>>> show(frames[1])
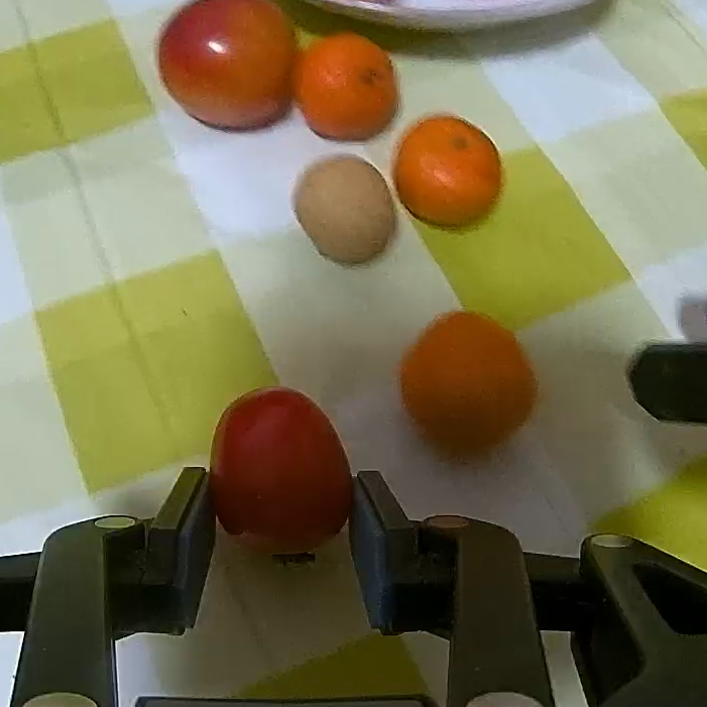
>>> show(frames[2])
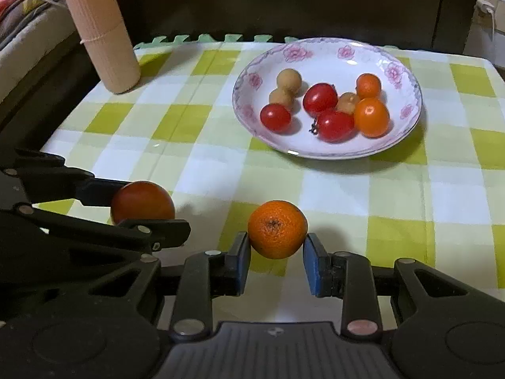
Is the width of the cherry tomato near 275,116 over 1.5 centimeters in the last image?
Yep

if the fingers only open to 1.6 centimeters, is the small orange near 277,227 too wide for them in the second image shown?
Yep

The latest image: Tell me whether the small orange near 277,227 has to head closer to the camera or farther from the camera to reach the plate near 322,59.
Farther

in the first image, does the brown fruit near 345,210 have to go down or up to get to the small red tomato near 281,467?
Down

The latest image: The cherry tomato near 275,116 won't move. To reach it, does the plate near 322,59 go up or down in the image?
Down

